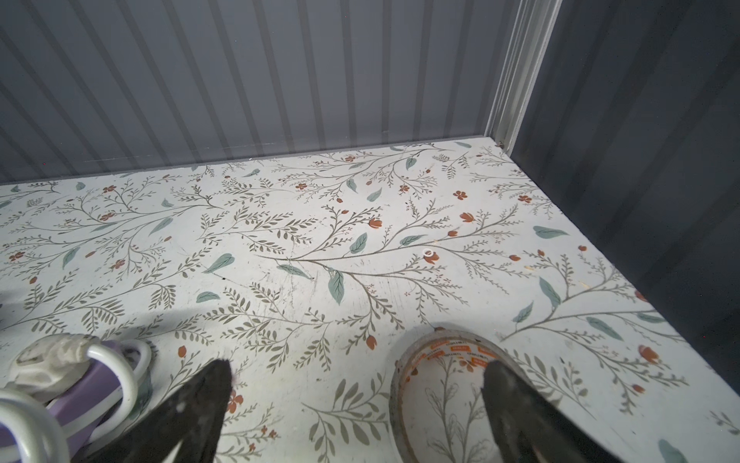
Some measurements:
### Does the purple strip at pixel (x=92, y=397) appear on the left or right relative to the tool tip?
left

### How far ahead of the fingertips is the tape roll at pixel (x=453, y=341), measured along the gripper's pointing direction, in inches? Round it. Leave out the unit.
3

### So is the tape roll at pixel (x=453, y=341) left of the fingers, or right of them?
right

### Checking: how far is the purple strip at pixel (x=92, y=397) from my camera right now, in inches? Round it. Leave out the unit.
6

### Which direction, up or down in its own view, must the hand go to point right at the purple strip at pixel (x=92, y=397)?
down

